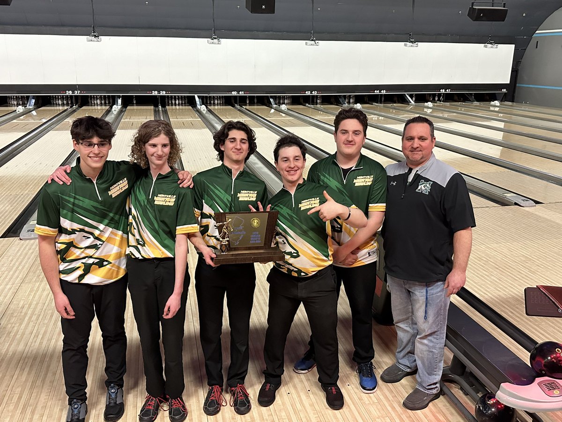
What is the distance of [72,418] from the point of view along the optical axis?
5.89ft

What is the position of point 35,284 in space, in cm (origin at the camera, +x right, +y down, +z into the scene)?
(-151, 45, 278)

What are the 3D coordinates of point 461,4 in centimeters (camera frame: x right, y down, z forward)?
(401, -459, 1002)

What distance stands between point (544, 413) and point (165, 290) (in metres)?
1.63

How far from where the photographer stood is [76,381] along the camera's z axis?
1.85 metres

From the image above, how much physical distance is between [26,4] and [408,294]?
9.67m

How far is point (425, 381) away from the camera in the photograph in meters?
1.97

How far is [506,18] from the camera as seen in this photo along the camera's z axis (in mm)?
11336

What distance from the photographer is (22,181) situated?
4594mm

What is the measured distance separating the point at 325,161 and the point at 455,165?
392cm

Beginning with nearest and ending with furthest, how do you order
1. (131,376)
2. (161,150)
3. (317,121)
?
1. (161,150)
2. (131,376)
3. (317,121)

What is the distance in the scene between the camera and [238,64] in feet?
34.8

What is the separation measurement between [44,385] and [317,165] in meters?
1.58

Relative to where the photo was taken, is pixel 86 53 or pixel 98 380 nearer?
pixel 98 380

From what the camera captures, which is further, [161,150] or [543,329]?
[543,329]

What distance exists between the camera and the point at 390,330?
8.34 ft

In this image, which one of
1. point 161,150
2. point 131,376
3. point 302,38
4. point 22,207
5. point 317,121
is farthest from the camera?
point 302,38

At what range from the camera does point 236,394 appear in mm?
1950

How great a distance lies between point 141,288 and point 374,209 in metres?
1.03

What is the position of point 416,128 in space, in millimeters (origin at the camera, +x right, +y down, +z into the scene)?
(567, -346, 1886)

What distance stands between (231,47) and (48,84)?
4.05m

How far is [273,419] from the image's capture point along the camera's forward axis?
1861mm

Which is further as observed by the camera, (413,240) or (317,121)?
(317,121)
